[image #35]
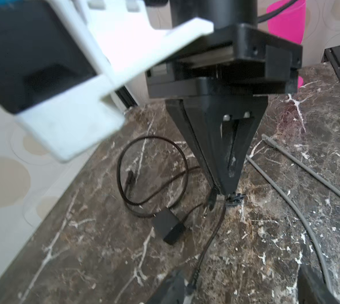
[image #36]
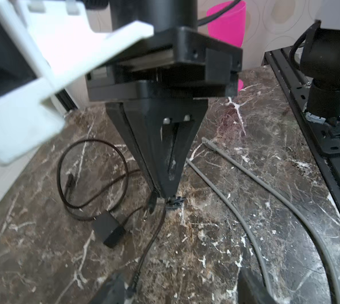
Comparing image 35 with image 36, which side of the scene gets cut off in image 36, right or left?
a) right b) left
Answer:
b
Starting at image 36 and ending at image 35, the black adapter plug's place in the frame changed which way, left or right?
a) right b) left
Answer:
a
